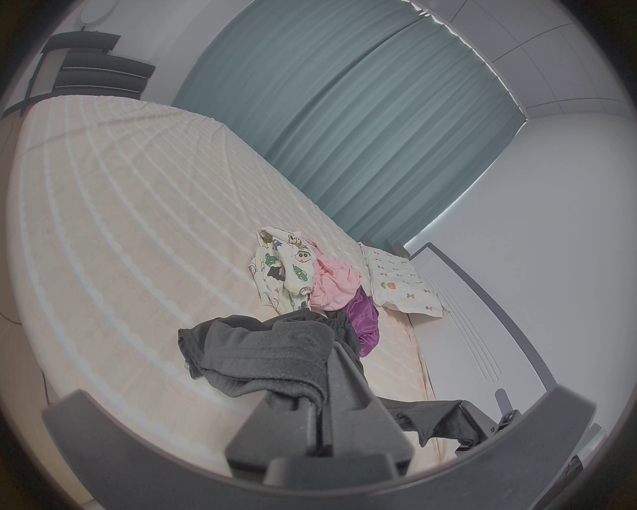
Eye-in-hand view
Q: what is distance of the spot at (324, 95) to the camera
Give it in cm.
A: 122.6 centimeters
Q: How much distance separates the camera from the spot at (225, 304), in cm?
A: 28.7 centimeters
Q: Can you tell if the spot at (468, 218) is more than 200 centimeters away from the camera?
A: no
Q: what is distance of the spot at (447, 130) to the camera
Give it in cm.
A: 114.8 centimeters
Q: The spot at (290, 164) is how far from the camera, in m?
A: 1.546 meters
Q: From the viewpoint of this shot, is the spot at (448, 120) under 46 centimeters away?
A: no
